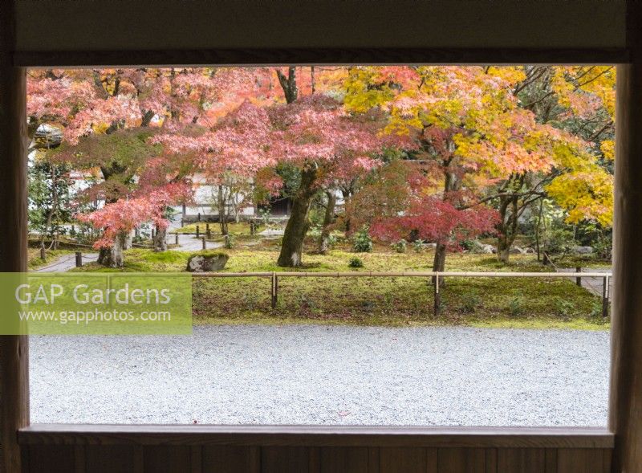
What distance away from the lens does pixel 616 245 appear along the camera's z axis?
201cm

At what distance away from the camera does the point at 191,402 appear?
15.8ft

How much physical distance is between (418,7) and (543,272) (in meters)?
6.18

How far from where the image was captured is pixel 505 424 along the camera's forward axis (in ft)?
14.9

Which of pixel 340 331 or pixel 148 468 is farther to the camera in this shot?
pixel 340 331

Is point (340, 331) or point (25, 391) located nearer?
point (25, 391)

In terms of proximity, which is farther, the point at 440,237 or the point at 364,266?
the point at 364,266

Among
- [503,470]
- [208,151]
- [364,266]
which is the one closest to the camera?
[503,470]

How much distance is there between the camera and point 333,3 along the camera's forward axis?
1917 mm

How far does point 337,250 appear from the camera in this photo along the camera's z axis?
8.20 metres

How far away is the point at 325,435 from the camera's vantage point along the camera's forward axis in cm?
198

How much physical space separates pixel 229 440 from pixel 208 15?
4.64 feet

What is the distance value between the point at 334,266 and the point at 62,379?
12.1 ft

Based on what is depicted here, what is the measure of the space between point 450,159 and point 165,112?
331 cm

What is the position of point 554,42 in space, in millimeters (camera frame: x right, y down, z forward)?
(749, -624, 1893)

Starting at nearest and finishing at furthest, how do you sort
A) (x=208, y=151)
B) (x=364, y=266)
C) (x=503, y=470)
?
1. (x=503, y=470)
2. (x=208, y=151)
3. (x=364, y=266)

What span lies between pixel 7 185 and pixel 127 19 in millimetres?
682

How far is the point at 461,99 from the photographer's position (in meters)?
5.84

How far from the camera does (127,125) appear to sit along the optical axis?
693 centimetres

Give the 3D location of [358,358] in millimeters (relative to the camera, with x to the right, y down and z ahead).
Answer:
(355, 1159, 5598)

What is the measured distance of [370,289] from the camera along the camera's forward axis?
7359 millimetres

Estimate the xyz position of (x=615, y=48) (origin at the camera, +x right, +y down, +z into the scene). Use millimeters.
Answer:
(937, -598, 1877)

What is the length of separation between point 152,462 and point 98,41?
4.66ft
